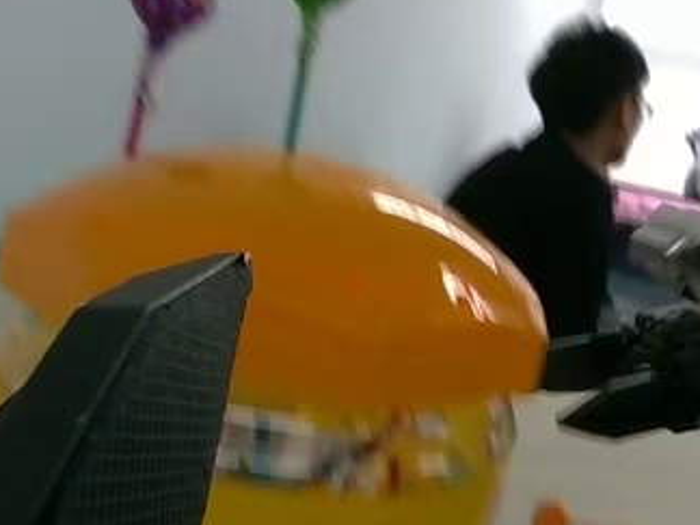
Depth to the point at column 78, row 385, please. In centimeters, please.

7.0 cm

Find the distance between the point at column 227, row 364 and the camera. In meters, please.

0.100 m

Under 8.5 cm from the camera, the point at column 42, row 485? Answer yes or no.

Yes

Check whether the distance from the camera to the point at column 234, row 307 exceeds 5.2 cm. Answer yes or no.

Yes

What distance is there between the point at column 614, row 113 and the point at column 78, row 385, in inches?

49.7 in

